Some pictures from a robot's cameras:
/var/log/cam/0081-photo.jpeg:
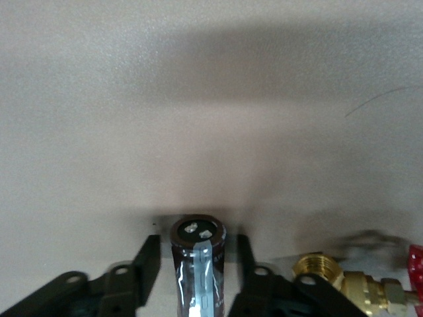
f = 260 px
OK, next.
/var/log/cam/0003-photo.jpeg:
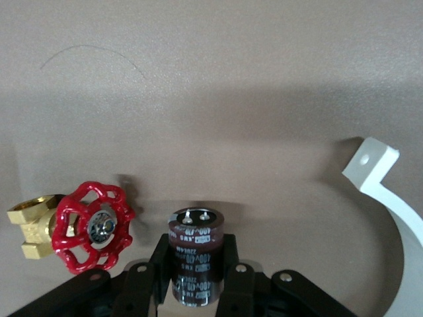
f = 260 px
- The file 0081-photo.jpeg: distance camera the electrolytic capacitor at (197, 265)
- The camera sees the electrolytic capacitor at (197, 265) at a depth of 12.8 cm.
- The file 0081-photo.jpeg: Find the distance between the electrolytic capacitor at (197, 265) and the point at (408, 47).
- The segment joining the electrolytic capacitor at (197, 265) and the point at (408, 47) has a length of 14.0 cm.
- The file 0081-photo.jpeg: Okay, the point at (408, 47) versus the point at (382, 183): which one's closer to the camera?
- Comparing the point at (408, 47) with the point at (382, 183), the nearer to the camera is the point at (408, 47).
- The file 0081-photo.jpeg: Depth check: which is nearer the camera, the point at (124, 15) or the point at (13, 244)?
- Between the point at (124, 15) and the point at (13, 244), the lens is nearest to the point at (124, 15).
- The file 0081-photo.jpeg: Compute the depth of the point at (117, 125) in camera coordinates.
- Measured from the camera, the point at (117, 125) is 13.5 cm away.
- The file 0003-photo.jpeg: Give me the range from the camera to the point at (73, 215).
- The camera sees the point at (73, 215) at a depth of 13.5 cm.
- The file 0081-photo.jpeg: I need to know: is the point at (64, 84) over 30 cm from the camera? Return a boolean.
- False
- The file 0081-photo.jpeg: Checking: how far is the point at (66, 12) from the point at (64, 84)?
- Measured point to point, the point at (66, 12) and the point at (64, 84) are 3.3 cm apart.
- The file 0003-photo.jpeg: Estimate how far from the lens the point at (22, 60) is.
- The camera is separated from the point at (22, 60) by 15.3 cm.
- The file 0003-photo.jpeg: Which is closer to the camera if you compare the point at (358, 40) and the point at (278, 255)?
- Between the point at (358, 40) and the point at (278, 255), the lens is nearest to the point at (358, 40).
